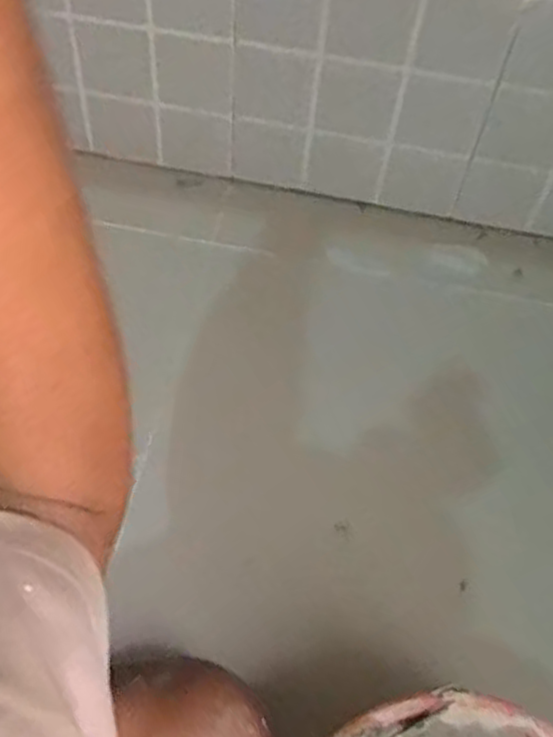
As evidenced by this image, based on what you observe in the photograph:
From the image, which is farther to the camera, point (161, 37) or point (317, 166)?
point (317, 166)

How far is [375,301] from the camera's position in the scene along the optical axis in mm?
931

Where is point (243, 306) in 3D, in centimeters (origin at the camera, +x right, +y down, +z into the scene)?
(-4.1, -6.9, 96.8)

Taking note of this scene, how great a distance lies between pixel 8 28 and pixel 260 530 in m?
0.699

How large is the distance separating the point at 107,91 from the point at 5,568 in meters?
0.754

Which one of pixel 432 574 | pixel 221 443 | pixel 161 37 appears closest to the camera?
pixel 432 574

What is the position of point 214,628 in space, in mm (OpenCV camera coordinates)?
(-66, 278, 822)

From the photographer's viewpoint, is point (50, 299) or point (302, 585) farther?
point (302, 585)

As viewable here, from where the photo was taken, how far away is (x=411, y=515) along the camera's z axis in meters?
0.813

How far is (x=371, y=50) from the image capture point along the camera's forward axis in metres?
0.809

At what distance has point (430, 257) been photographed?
0.933 m

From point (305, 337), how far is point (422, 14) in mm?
333

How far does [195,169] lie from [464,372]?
1.260 ft

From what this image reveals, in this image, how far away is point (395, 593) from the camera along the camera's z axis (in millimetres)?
758

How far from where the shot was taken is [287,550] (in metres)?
0.839

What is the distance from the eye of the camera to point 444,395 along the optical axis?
873mm

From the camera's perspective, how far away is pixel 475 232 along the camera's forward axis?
0.940 meters

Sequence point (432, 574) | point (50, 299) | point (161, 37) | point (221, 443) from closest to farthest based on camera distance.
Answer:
point (50, 299) → point (432, 574) → point (161, 37) → point (221, 443)

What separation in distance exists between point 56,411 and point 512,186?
0.735m

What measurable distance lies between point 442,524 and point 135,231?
0.464 m

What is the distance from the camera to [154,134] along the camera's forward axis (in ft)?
3.062

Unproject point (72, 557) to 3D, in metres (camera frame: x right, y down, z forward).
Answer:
(-0.071, 0.065, 0.267)

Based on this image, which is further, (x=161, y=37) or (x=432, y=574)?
(x=161, y=37)
